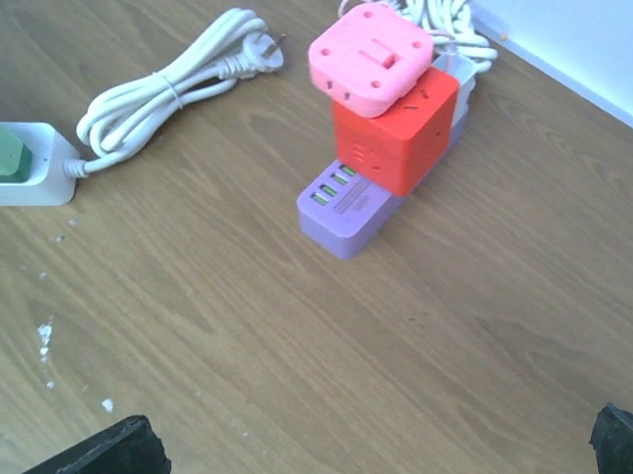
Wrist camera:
Prompt: Is the gripper located right or left of the green plug in the camera view?
1. left 2. right
Response: 2

Prompt: For moving the green plug to the pink adapter, state the direction in the image: up or down.
1. down 2. up
Response: 2

Prompt: The purple socket strip remains still. In the picture, must the pink adapter travel down or up to get to it?
1. down 2. up
Response: 1

Prompt: is the robot hand on the right or left of the purple socket strip in this shot?
1. left 2. right
Response: 2

